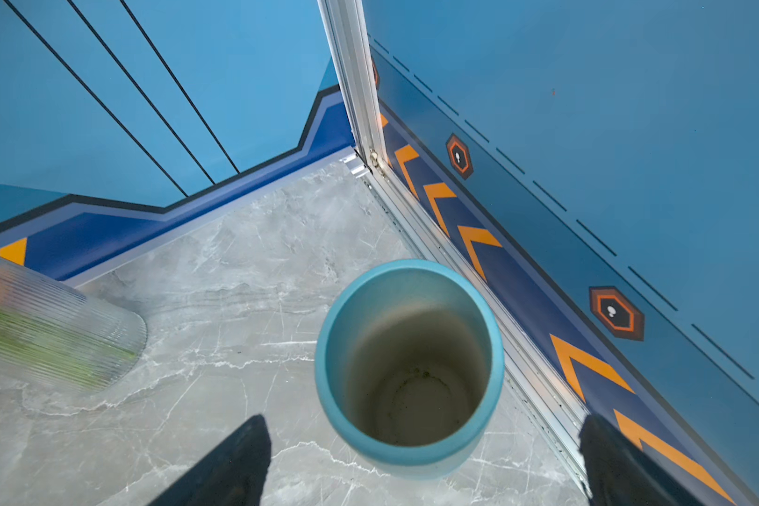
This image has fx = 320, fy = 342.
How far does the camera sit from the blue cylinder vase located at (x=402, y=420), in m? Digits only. 0.299
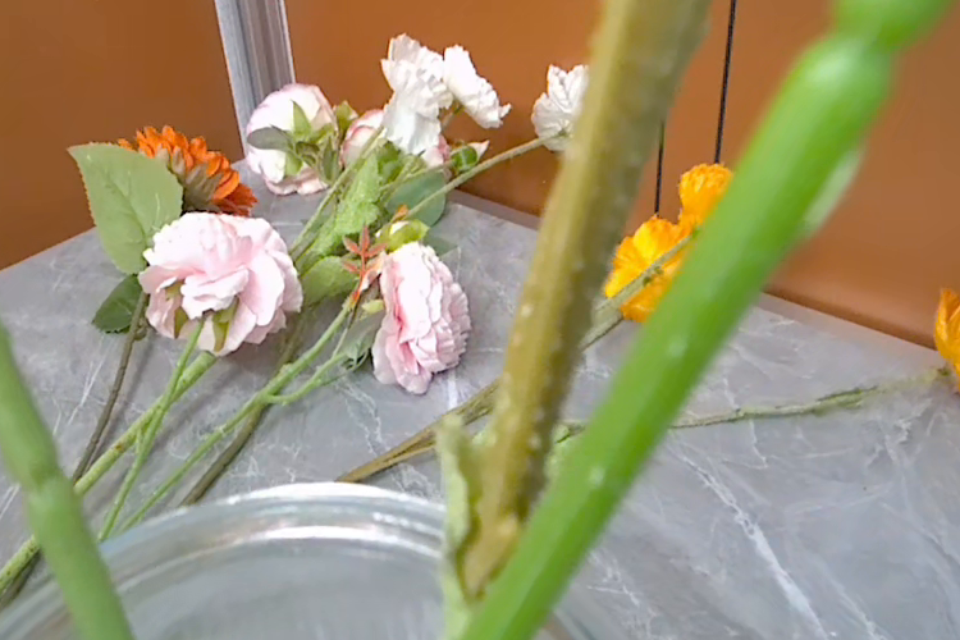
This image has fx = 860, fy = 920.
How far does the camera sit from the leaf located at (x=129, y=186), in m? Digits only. 0.552
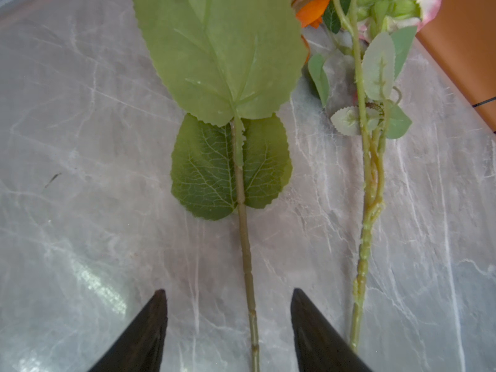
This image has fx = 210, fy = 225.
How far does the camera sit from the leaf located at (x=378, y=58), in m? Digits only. 0.136
